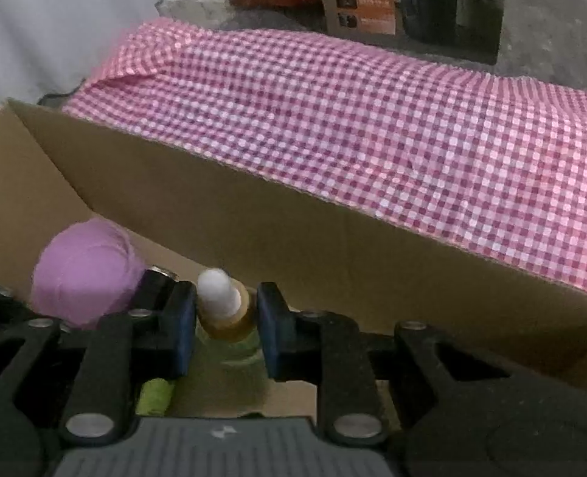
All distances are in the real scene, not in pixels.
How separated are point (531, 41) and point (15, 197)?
3.948ft

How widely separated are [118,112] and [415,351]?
1.145 feet

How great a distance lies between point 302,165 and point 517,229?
146mm

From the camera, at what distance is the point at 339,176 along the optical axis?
292 millimetres

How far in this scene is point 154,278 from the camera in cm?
25.7

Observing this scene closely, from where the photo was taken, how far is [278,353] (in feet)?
0.315

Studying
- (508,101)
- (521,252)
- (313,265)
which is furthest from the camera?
(508,101)

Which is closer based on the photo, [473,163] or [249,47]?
[473,163]

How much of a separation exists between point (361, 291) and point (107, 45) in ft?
4.262

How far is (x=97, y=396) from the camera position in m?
0.063

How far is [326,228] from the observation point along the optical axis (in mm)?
171

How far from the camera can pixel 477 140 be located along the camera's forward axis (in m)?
0.280

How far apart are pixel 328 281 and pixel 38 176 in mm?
197

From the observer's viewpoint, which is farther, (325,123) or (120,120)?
(120,120)

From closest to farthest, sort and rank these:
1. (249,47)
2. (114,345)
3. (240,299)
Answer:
1. (114,345)
2. (240,299)
3. (249,47)

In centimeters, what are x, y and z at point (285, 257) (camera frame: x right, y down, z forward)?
(-0.4, 0.9, 20.9)

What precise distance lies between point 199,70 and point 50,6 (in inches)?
38.19

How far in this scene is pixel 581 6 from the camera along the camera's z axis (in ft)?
3.375

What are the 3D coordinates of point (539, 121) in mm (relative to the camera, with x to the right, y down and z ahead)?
(175, -74, 278)

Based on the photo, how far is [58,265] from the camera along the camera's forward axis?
0.277 meters

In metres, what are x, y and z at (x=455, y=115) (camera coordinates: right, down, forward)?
(0.113, -0.080, 0.289)

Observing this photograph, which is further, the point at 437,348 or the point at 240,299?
the point at 240,299

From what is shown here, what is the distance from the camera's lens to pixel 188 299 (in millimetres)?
113
